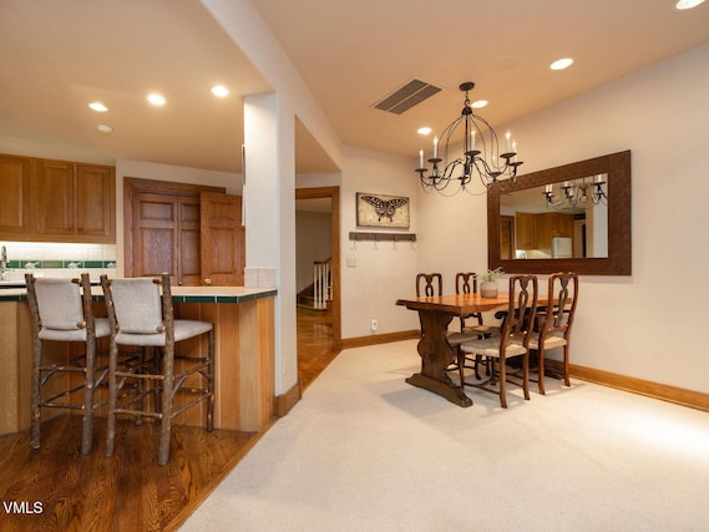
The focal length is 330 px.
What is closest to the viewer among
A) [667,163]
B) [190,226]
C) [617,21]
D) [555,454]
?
[555,454]

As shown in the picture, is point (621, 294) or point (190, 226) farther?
point (190, 226)

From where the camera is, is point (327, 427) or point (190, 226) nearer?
point (327, 427)

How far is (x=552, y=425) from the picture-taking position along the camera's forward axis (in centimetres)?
218

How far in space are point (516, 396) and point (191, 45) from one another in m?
3.30

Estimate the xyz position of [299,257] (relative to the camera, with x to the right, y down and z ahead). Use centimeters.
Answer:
(-140, -22, 842)

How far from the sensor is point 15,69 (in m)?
2.13

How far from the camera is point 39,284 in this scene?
6.03 ft

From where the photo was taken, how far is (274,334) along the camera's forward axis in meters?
2.35

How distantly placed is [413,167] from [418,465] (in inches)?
161

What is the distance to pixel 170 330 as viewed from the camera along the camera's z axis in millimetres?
1745

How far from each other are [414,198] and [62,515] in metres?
4.61

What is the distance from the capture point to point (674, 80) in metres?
2.59

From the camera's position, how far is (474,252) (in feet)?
13.6

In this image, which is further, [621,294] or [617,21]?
[621,294]

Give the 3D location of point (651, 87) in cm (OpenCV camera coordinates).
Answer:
(241, -145, 271)

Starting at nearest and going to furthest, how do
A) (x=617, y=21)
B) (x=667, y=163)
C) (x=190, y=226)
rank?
(x=617, y=21) < (x=667, y=163) < (x=190, y=226)

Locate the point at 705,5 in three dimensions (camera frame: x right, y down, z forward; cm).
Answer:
(217, -161, 206)

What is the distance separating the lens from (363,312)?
14.4 ft

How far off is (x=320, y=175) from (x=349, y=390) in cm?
270

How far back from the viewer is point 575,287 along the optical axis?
111 inches

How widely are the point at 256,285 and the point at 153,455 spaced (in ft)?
3.70

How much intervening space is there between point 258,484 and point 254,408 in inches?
21.6
